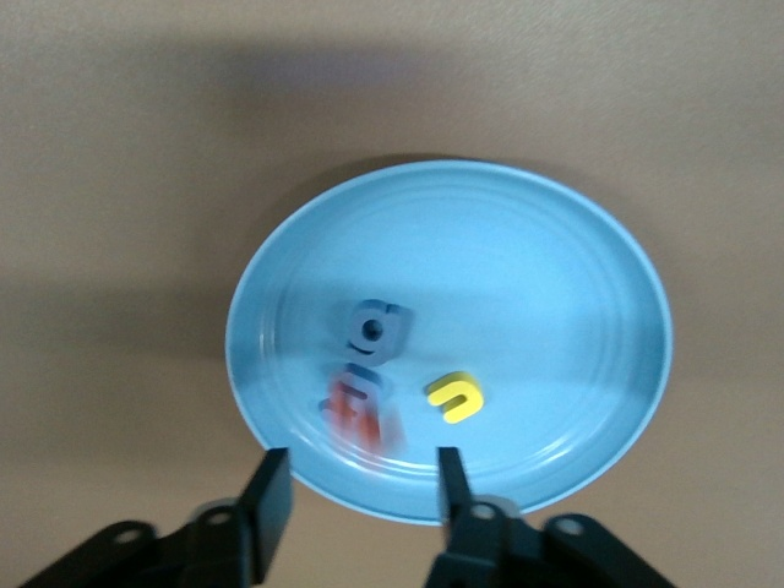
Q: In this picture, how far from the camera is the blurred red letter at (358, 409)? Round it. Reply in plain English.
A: In this image, the depth of the blurred red letter at (358, 409) is roughly 24 cm.
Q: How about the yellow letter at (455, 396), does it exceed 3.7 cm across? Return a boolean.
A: false
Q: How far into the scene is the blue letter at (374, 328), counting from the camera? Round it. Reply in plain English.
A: Along the camera's viewing axis, the blue letter at (374, 328) is 23 cm out.
